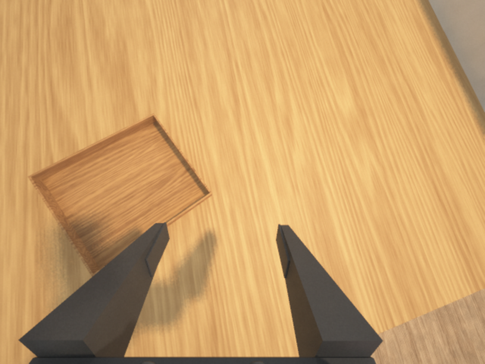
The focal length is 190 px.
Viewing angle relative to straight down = 17 degrees
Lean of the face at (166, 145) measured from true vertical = 90 degrees
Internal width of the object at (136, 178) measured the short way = 114mm
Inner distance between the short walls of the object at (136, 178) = 132mm
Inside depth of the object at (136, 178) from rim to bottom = 14mm
